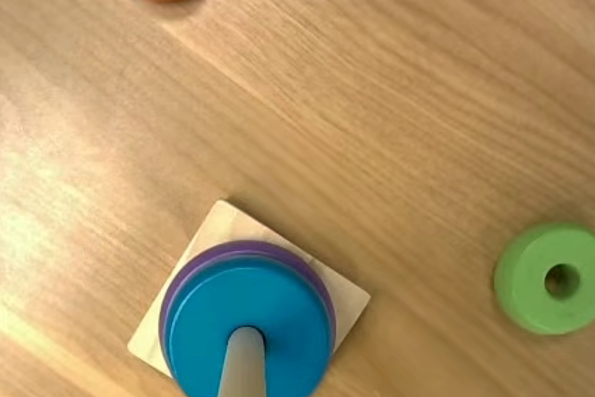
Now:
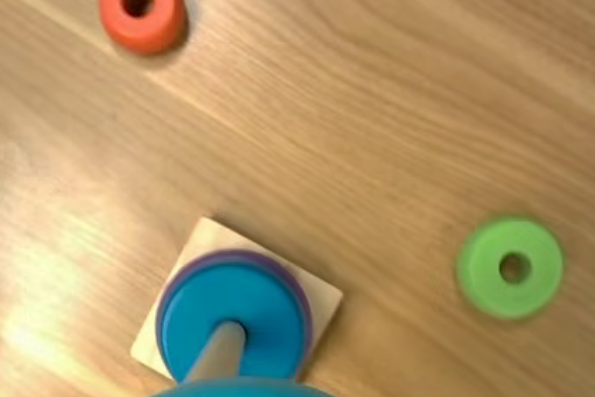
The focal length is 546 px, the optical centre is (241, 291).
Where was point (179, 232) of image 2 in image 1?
[190, 212]
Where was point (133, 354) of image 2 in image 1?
[131, 348]
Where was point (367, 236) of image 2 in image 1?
[399, 232]
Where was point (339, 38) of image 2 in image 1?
[389, 0]
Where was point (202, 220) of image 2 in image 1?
[218, 204]
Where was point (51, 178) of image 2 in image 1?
[44, 140]
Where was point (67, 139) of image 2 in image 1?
[66, 96]
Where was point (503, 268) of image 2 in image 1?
[547, 280]
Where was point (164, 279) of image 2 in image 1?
[171, 267]
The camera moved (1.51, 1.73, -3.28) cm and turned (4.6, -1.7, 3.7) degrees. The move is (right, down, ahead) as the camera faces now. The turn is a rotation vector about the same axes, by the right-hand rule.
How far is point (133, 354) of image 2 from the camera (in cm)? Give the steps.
Same point in image 1: (131, 348)
Lens distortion: small
Without the rotation = (131, 348) rotated by (-4.6, 1.7, -3.7) degrees = (152, 399)
Disparity in y = 399 - 354 = 45 px
Pixels from centre = 399 - 291 = 108 px
Depth = (focal length * move down - pixels from centre * move ahead) / disparity = (546 * 1.73 - 108 * (-3.28)) / 45 = (944.58 - (-354.24)) / 45 = 1298.82 / 45 = 28.9 cm
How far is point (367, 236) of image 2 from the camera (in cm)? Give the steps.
Same point in image 1: (399, 232)
Lens distortion: small
Without the rotation = (399, 232) rotated by (-4.6, 1.7, -3.7) degrees = (413, 265)
Disparity in x = 413 - 367 = 46 px
Pixels from centre = 413 - 241 = 172 px
Depth = (focal length * move right - pixels from centre * move ahead) / disparity = (546 * 1.51 - 172 * (-3.28)) / 46 = (824.46 - (-564.16)) / 46 = 1388.62 / 46 = 30.2 cm
